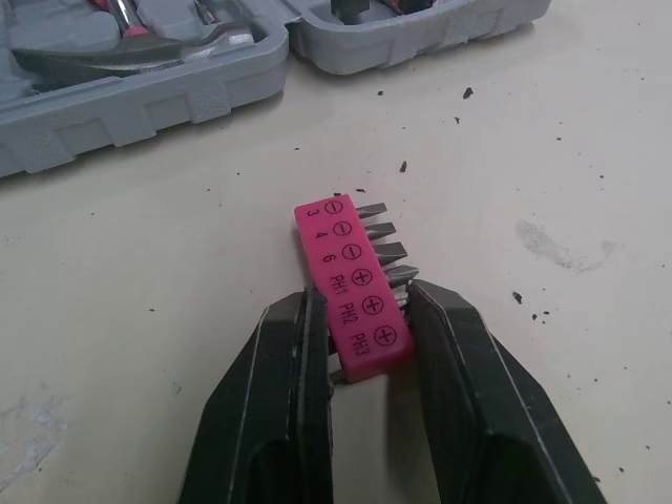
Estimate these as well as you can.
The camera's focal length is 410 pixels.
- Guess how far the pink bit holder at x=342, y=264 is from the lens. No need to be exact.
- 101 millimetres
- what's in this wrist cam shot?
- Two black gripper fingers are around a pink holder of screwdriver bits on a pale, speckled surface, with part of a grey tool case holding some tools behind it.
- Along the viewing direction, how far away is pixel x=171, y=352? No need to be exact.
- 109 millimetres
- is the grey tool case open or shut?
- It's open, with tools visible inside.
